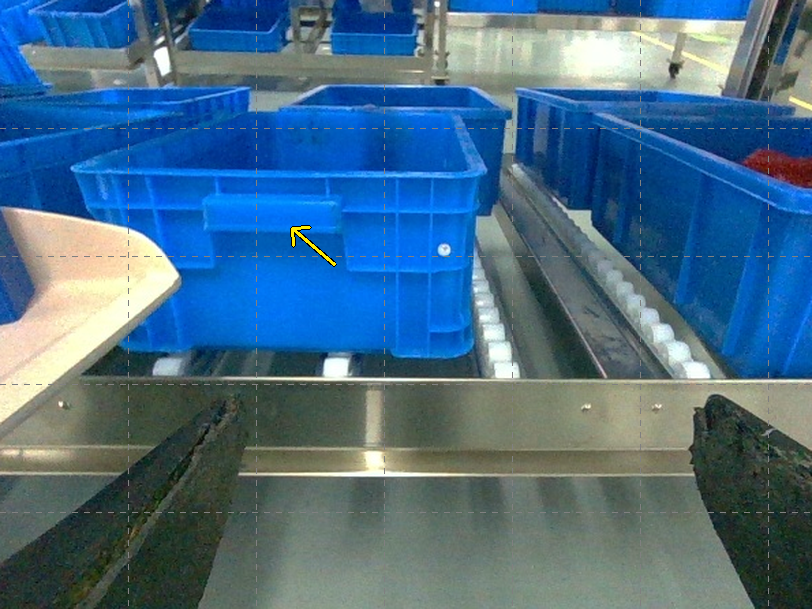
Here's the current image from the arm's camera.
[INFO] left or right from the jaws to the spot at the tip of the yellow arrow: Left.
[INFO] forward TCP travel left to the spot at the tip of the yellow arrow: 0.30 m.
